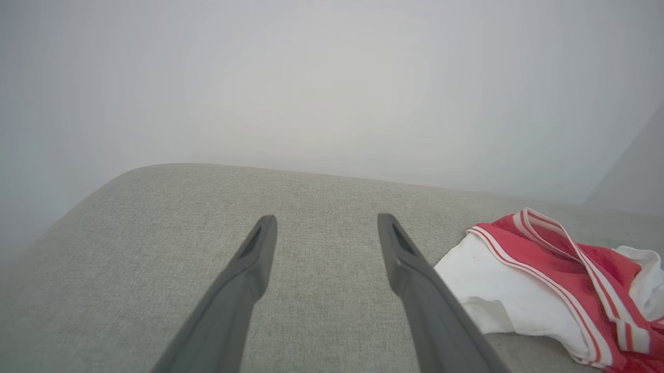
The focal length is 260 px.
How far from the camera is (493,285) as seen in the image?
0.23 metres

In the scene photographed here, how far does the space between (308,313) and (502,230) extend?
0.760 feet

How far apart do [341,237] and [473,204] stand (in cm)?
19.9

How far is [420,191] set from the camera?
36.1 centimetres

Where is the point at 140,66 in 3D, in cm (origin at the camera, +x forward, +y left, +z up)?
(41.3, 31.5, 18.8)

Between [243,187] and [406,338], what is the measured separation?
0.26 m

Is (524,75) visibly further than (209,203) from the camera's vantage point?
Yes

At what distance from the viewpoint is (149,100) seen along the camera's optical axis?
1.464 feet

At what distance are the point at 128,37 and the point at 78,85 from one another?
14.6cm

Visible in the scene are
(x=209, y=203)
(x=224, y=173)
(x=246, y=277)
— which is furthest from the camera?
(x=224, y=173)

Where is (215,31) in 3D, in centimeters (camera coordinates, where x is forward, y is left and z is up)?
(38.8, 17.8, 22.8)

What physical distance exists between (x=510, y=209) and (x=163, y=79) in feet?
1.88

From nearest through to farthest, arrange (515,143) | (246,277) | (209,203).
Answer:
(246,277)
(209,203)
(515,143)

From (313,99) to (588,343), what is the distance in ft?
1.44

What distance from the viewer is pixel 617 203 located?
63.1 centimetres

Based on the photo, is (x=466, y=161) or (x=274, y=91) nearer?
(x=274, y=91)

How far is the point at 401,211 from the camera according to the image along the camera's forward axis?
0.32 m

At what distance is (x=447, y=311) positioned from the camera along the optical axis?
0.201 ft

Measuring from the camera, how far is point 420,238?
27.6 centimetres

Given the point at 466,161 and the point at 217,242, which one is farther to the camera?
the point at 466,161

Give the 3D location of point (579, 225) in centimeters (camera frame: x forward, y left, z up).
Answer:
(31.9, -32.3, -6.0)

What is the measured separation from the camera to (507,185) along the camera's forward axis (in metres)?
0.58

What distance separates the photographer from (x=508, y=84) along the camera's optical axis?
456 mm
